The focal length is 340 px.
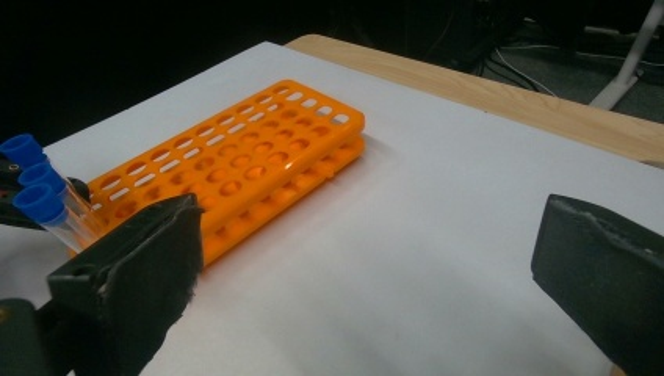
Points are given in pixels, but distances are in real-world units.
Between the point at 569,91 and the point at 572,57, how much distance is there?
317 mm

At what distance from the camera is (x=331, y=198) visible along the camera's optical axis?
0.984ft

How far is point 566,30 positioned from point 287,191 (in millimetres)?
1620

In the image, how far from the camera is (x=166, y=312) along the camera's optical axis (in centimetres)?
7.1

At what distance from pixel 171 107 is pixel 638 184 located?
0.510m

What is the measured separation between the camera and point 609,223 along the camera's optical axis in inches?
2.67

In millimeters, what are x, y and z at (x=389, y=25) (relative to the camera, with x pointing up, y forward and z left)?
(694, 1457, -249)

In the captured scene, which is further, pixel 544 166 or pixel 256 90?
pixel 256 90

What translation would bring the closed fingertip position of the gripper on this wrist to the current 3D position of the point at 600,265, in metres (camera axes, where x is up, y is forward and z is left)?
(-0.009, -0.045, -0.045)

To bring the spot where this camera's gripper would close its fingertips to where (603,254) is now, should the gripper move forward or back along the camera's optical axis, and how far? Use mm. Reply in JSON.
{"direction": "back", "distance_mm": 45}

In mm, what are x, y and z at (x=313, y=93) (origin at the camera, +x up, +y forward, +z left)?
(93, 336, 17)

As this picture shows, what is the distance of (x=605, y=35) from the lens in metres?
1.673

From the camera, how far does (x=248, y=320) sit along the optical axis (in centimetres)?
23.0

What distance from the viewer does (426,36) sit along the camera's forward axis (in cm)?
144.5

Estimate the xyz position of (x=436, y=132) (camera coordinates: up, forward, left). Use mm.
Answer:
(56, 344, -106)

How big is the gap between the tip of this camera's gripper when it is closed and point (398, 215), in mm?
170

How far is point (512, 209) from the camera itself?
0.864ft

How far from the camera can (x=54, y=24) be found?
0.767 m

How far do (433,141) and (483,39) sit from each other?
155.4 cm

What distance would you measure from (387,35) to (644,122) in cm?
129.7

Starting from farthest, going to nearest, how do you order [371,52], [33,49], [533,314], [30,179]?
[33,49], [371,52], [533,314], [30,179]

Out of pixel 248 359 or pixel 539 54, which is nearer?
pixel 248 359

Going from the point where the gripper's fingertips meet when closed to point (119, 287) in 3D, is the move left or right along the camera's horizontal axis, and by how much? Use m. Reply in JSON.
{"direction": "left", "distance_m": 0.045}

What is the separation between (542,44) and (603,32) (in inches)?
11.94

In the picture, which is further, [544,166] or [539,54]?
[539,54]

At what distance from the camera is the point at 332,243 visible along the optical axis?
26.5 centimetres

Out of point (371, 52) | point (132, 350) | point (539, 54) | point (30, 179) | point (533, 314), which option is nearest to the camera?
point (132, 350)
